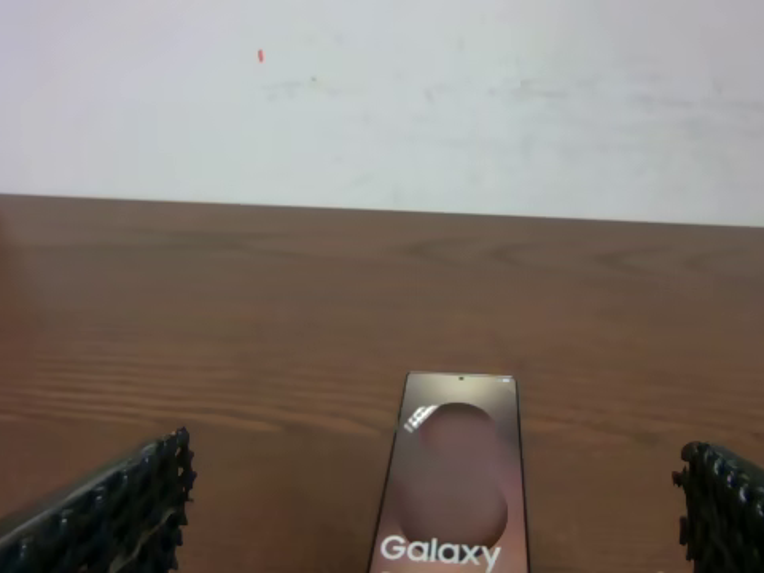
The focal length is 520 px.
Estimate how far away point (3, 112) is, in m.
0.561
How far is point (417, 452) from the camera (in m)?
0.303
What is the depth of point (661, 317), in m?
0.445
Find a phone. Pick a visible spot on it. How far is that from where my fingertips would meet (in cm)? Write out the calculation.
Where the fingertips would meet: at (442, 470), depth ≈ 9.5 cm
Phone: at (452, 524), depth ≈ 26.2 cm
Forward = object depth - fingertip depth = 26.2 - 9.5 = 16.7 cm
Right of the fingertips ≈ 0.4 cm
Down from the fingertips ≈ 8.7 cm
Total distance = √(forward² + right² + down²) = √(16.7² + 0.4² + 8.7²) = 18.8 cm
